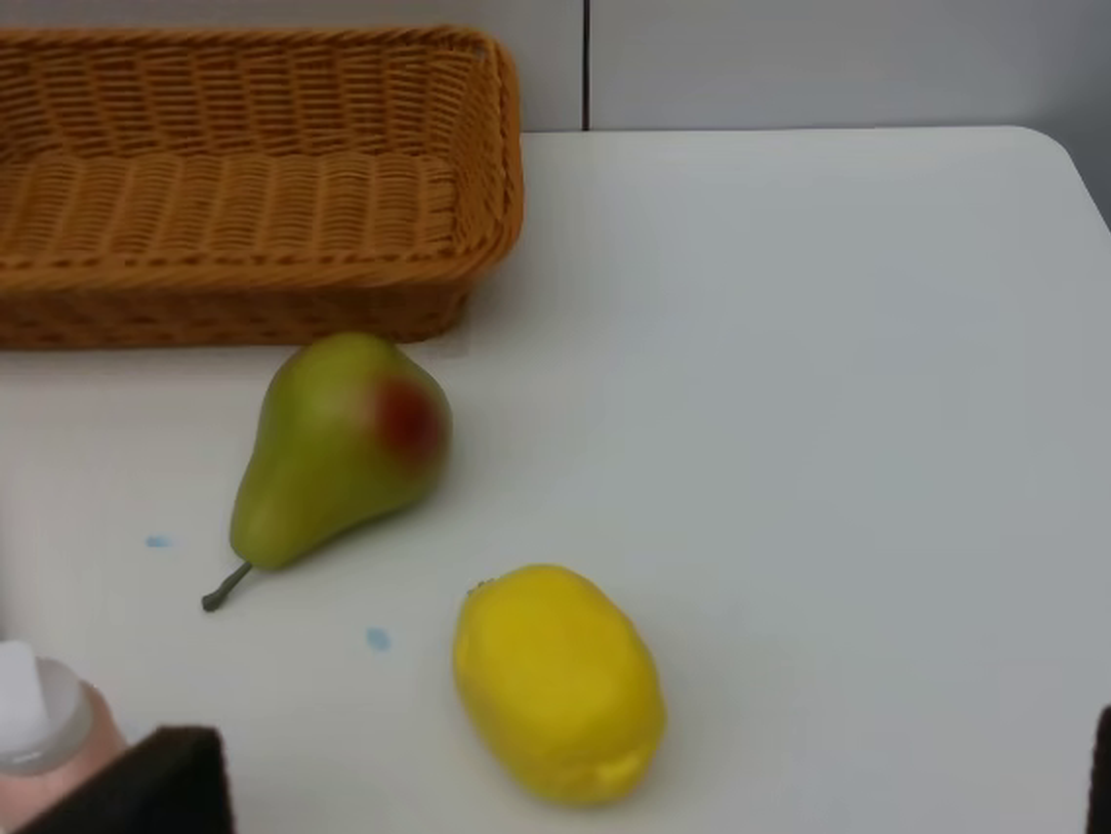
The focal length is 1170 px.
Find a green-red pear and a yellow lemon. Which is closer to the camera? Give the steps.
Green-red pear: pixel (336, 450), depth: about 43.2 cm
Yellow lemon: pixel (561, 680), depth: about 36.3 cm
Compare the depths: 36.3 < 43.2
Closer to the camera: yellow lemon
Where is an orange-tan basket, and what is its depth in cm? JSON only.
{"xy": [245, 186], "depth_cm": 61.8}
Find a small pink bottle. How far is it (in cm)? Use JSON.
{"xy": [36, 733], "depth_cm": 28.6}
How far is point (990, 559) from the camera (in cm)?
47.0
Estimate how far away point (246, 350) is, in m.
0.539
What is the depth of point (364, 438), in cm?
43.3
